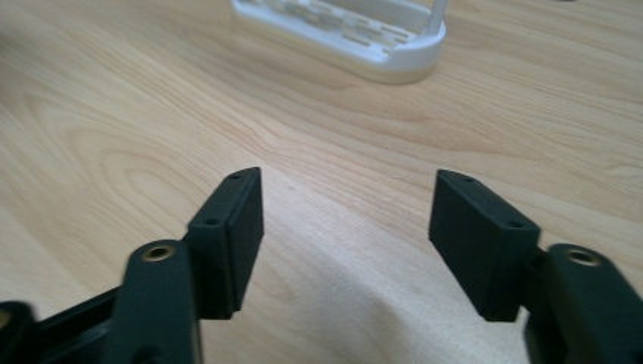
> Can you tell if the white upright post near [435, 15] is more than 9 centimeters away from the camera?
Yes
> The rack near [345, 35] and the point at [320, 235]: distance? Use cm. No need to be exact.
15 centimeters
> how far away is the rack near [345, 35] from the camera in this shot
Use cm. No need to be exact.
23 centimeters
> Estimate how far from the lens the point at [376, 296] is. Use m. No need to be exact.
0.13 meters
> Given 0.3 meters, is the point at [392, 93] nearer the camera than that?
Yes
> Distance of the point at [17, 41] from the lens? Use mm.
234 millimeters
